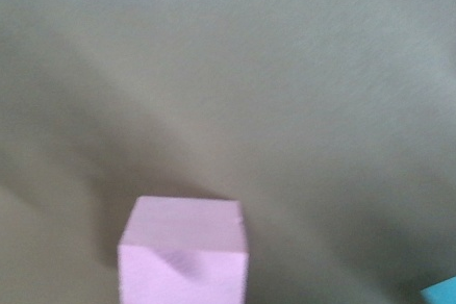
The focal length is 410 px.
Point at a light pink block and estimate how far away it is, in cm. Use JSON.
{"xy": [182, 247], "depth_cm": 18.9}
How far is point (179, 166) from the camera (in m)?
0.23
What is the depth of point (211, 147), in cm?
22.9
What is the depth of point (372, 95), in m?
0.21
